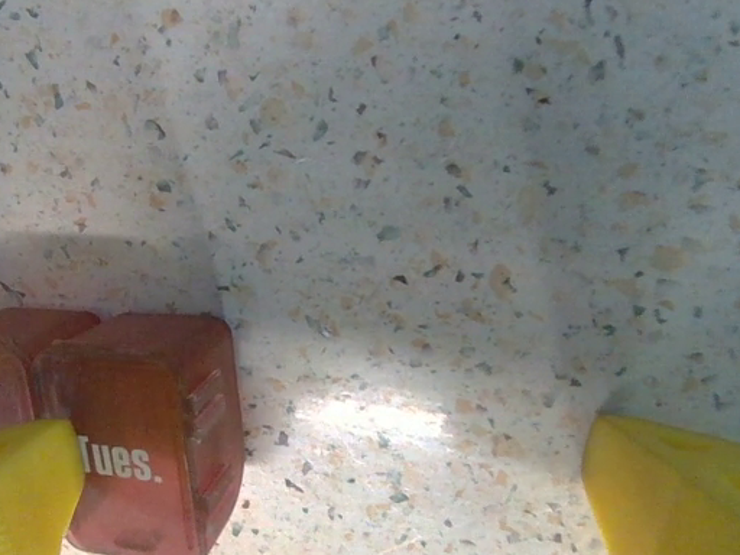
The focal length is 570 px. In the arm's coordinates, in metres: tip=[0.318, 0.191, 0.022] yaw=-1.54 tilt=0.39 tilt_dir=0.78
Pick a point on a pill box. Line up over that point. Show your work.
Pill box: at (139, 441)
Where the gripper would land: (346, 413)
Offset right in the picture ≈ -0.029 m
Offset up in the picture ≈ 0.003 m
Picture right, in the arm's axes = (cos(yaw), sin(yaw)) = (cos(-1.54), sin(-1.54)) = (0.031, -1.000)
Picture up, in the arm's axes = (-sin(yaw), cos(yaw)) = (1.000, 0.031)
Move = offset right × picture right + offset up × picture up = -0.029 × (0.031, -1.000) + 0.003 × (1.000, 0.031) = (0.002, 0.029) m
Target = tip + move = (0.318, 0.191) + (0.002, 0.029) = (0.320, 0.220) m
Distance to move = √(0.002² + 0.029²) = 0.029 m
Lined up before moving (within 0.02 m)? 0.029 ≥ 0.02, so no
